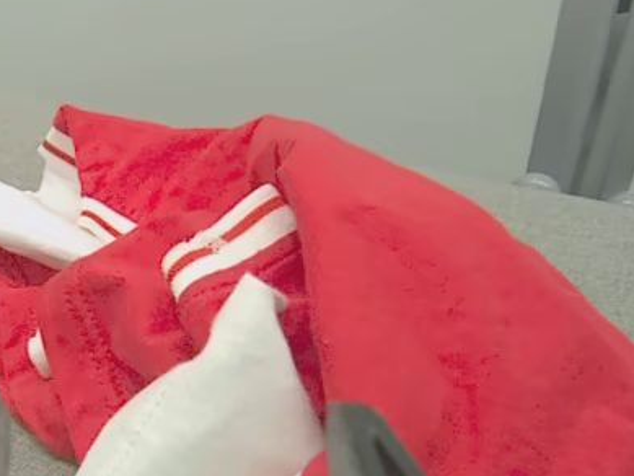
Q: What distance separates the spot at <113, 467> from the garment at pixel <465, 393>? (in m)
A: 0.075 metres
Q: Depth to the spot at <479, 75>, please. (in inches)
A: 26.3 inches
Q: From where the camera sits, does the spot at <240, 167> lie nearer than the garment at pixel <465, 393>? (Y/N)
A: N
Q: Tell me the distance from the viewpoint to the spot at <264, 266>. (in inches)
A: 7.8 inches
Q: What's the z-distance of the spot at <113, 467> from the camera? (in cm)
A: 16.1 centimetres
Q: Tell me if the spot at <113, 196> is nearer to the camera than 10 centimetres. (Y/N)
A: N
